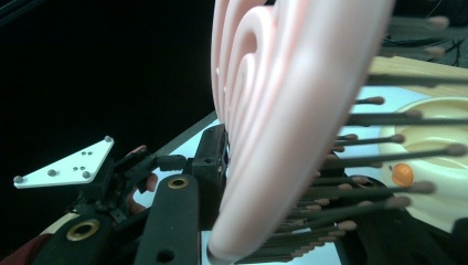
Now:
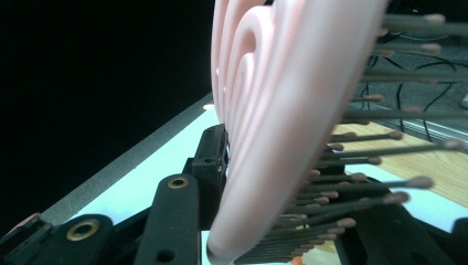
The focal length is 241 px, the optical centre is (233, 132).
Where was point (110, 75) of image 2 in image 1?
[180, 52]
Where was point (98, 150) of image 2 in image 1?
[167, 124]
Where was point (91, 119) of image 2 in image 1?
[162, 94]
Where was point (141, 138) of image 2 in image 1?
[204, 115]
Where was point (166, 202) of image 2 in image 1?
on the gripper
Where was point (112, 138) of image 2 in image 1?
[179, 113]
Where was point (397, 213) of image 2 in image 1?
on the gripper
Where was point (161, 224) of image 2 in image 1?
on the gripper
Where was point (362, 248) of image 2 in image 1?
on the gripper
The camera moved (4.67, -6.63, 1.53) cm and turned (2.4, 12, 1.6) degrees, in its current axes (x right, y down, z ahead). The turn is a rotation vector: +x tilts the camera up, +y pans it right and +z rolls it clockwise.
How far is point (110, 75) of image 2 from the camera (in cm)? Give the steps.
In image 1: (180, 52)
Lens distortion: small
With the camera's turn undone = (180, 52) rotated by (-2.4, -12, -1.6) degrees = (123, 60)
Parallax in y = 60 - 75 = -15 px
Pixels from centre = 60 - 132 = -72 px
Depth = (focal length × move down - pixels from centre × move ahead) / parallax = (241 × (-6.63) - (-72) × 1.53) / (-15) = (-1597.83 - (-110.16)) / (-15) = -1487.67 / (-15) = 99.2 cm
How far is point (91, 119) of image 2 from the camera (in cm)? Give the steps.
In image 1: (162, 94)
Lens distortion: small
With the camera's turn undone = (162, 94) rotated by (-2.4, -12, -1.6) degrees = (102, 104)
Parallax in y = 104 - 119 = -15 px
Pixels from centre = 104 - 132 = -28 px
Depth = (focal length × move down - pixels from centre × move ahead) / parallax = (241 × (-6.63) - (-28) × 1.53) / (-15) = (-1597.83 - (-42.84)) / (-15) = -1554.99 / (-15) = 103.7 cm
